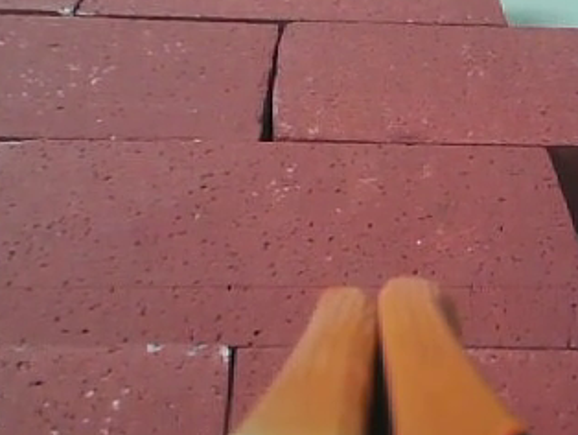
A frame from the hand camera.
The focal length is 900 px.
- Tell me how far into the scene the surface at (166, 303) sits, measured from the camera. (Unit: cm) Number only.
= 32.1
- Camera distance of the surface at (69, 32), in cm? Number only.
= 48.2
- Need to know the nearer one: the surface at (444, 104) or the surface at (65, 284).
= surface at (65, 284)
